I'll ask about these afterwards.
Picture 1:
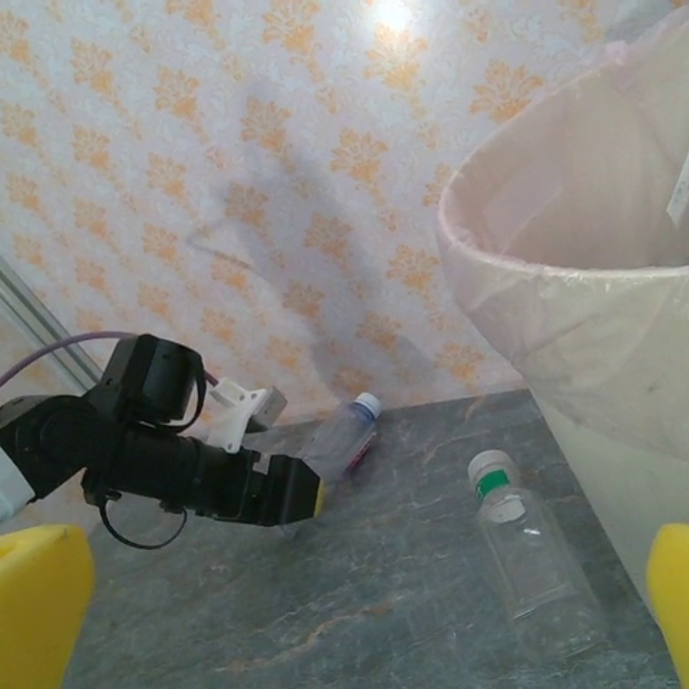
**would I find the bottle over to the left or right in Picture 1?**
right

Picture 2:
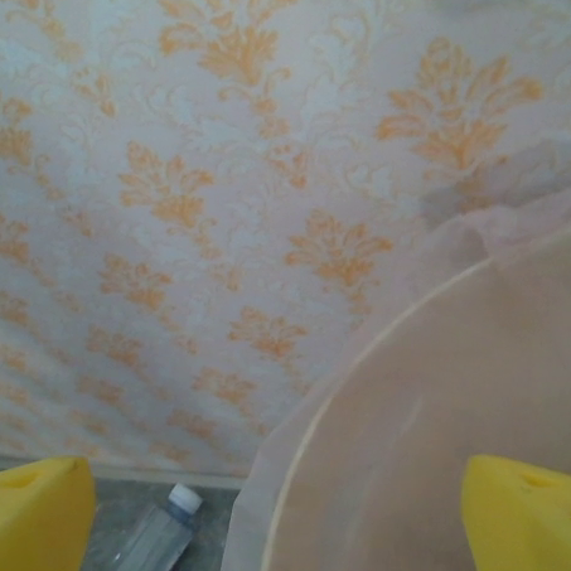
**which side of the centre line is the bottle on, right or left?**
left

